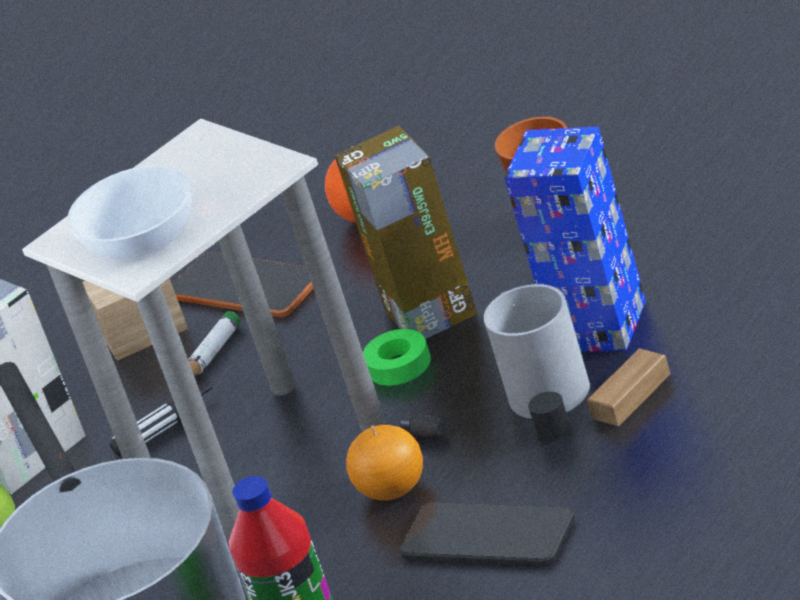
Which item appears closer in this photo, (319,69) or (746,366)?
(746,366)

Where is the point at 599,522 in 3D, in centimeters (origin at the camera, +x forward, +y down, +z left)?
(283.3, 19.1, -17.2)

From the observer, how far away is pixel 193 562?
2.76 metres

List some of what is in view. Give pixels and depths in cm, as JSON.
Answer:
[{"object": "cylinder", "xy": [549, 416], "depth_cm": 292.7}, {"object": "box", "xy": [406, 233], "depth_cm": 306.0}]

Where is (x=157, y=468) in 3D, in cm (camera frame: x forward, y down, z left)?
(288.1, 14.7, 21.2)

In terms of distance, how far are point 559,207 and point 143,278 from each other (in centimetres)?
39.8

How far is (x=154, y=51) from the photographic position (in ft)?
12.20

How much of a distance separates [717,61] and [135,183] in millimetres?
783

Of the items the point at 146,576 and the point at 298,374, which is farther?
the point at 298,374

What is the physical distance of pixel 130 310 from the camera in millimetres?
3210

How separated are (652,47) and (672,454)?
0.69 m

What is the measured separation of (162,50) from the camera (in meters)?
3.72

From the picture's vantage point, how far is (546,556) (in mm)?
2801

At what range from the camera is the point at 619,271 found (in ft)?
9.88

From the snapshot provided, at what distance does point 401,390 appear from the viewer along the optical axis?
120.69 inches

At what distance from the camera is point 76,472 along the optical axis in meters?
2.89

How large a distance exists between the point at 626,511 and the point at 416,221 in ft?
1.26
